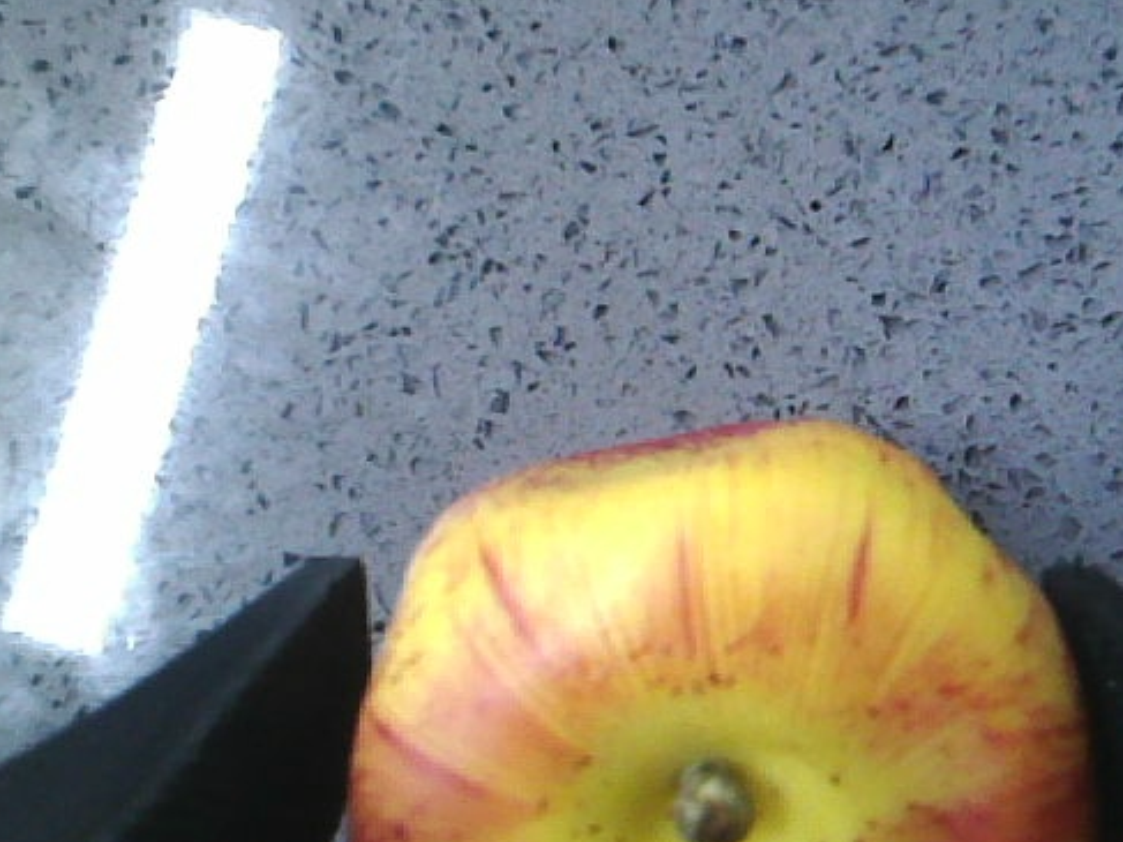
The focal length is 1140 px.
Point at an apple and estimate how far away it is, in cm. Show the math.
Pixel: (718, 690)
Edge pixels: (370, 686), (1075, 686)
Apparent span = 1075 - 370 = 705 px
Real span ≈ 6.0 cm
Depth = focal length · real span / apparent span = 1140 · 6.0 / 705 = 9.7 cm
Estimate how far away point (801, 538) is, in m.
0.095
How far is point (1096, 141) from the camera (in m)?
0.164
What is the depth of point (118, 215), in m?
0.165
